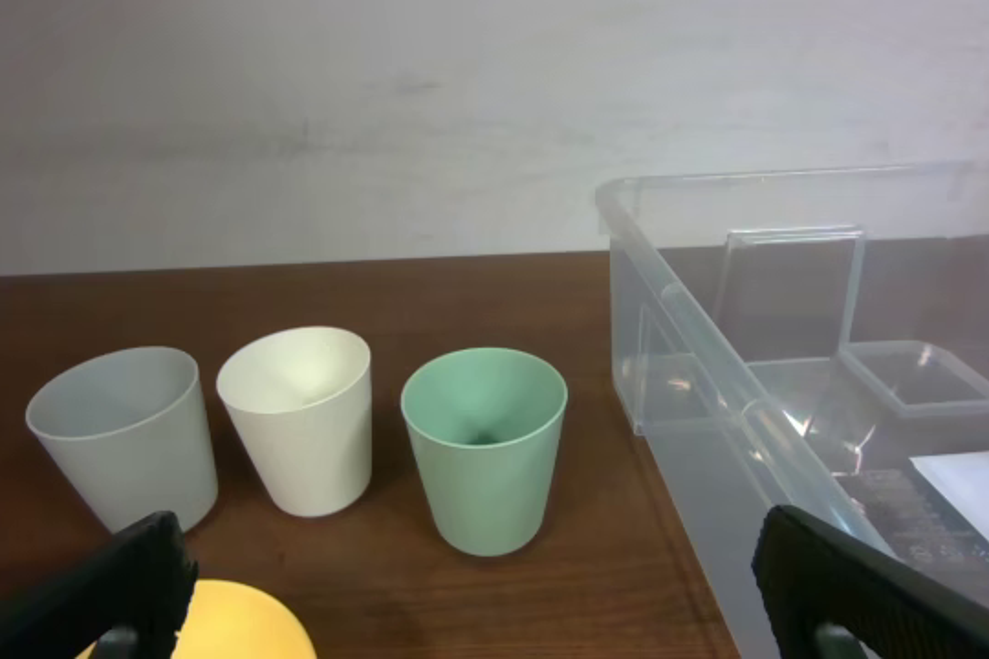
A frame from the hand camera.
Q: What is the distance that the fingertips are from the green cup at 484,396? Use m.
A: 0.225 metres
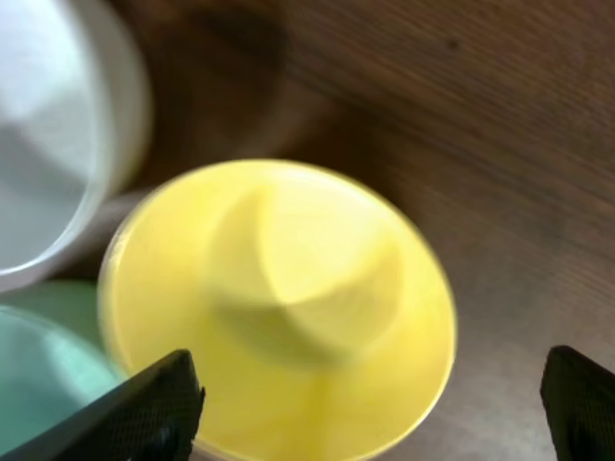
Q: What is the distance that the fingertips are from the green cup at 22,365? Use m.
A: 0.217 metres
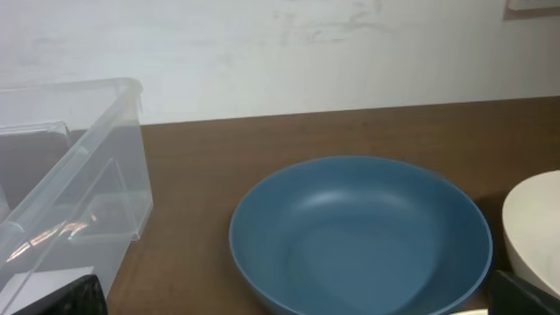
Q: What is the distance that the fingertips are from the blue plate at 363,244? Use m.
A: 0.258 metres
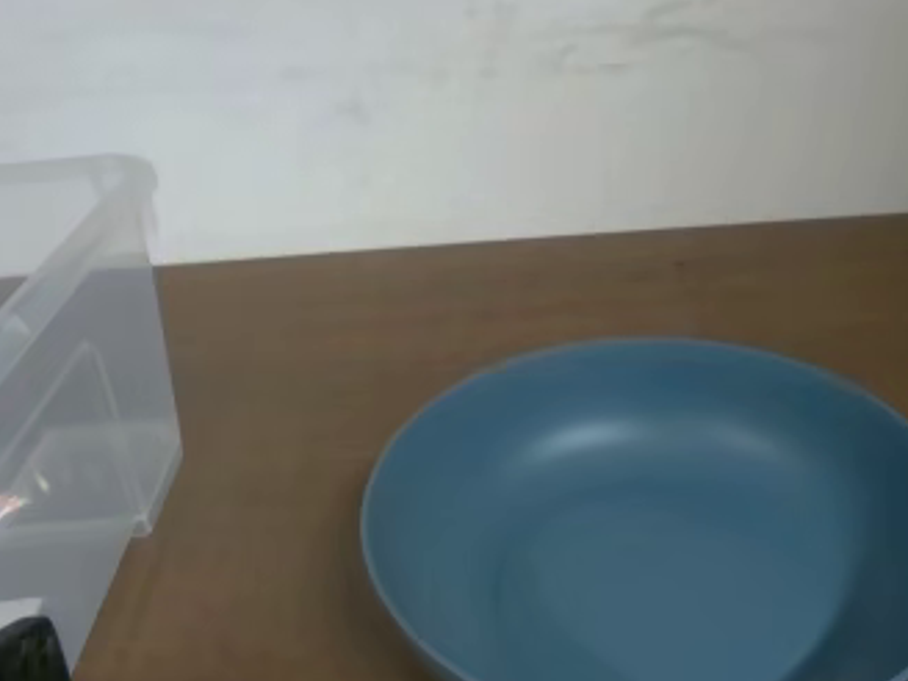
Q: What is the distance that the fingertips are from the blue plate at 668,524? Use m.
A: 0.267 metres
